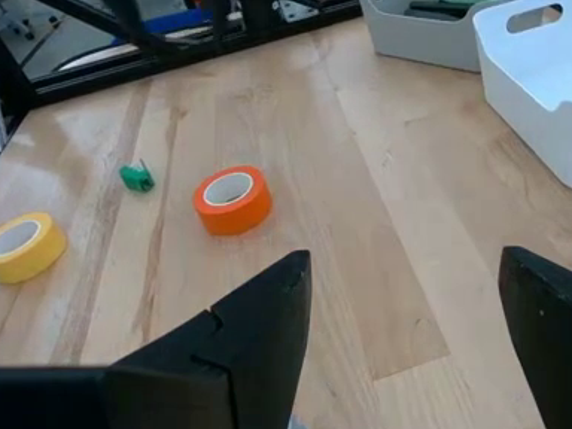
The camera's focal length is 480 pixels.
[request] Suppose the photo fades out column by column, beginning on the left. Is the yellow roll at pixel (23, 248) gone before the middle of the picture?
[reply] Yes
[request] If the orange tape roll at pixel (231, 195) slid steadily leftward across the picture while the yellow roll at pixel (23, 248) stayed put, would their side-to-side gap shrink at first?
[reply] Yes
